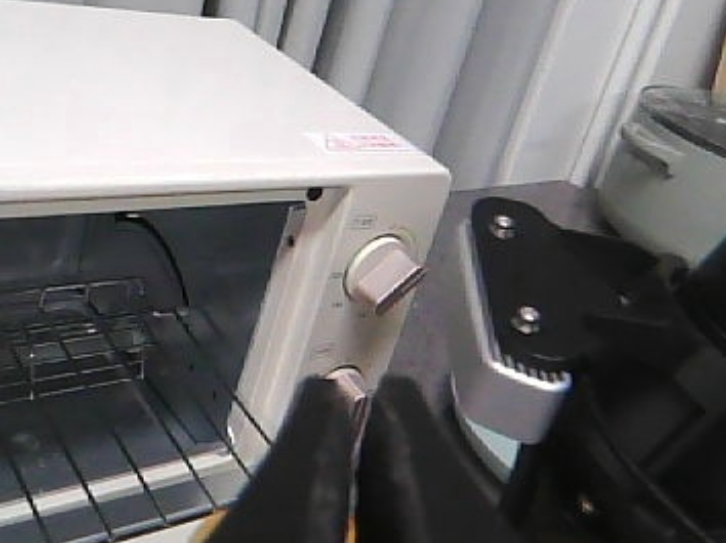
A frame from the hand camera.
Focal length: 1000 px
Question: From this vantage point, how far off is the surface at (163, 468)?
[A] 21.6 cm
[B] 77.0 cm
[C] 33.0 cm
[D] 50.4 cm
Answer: [D] 50.4 cm

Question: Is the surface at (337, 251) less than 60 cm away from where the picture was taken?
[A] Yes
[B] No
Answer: [A] Yes

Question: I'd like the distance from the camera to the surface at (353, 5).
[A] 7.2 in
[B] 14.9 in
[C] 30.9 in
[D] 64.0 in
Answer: [C] 30.9 in

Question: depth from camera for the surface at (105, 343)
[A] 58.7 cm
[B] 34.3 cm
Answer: [A] 58.7 cm

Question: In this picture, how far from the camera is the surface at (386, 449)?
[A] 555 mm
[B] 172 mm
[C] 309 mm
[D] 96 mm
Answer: [D] 96 mm

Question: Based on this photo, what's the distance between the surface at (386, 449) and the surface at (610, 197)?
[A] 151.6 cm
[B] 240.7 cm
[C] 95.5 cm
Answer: [C] 95.5 cm

